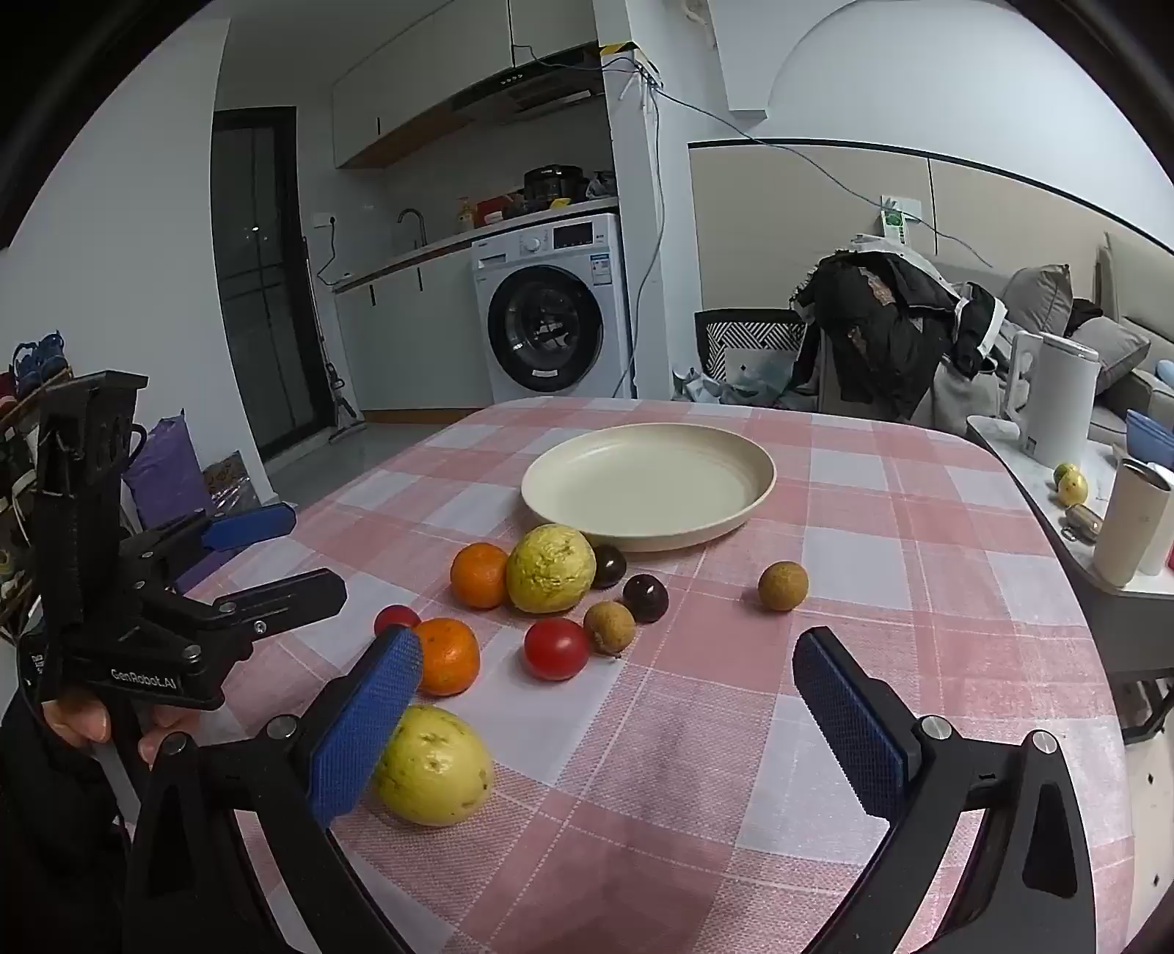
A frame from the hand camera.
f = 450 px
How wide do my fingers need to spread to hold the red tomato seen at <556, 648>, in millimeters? approx. 32 mm
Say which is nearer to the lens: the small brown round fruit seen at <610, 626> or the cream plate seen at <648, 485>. the small brown round fruit
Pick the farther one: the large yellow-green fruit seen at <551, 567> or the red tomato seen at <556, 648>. the large yellow-green fruit
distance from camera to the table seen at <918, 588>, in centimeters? approx. 21.7 cm
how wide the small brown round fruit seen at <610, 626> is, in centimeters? approx. 2.3 cm
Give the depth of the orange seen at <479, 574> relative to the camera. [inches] approx. 9.3 in
